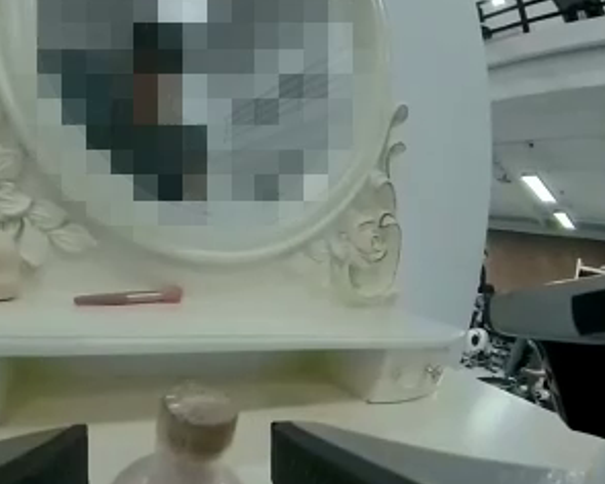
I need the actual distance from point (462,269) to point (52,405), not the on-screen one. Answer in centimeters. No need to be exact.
75 centimeters
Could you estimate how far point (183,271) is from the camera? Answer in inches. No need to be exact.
12 inches
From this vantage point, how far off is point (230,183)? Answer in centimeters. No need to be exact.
35 centimeters
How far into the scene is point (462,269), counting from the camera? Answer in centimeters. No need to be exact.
68 centimeters
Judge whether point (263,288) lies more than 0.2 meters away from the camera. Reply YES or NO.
YES
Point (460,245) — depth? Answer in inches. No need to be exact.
26 inches
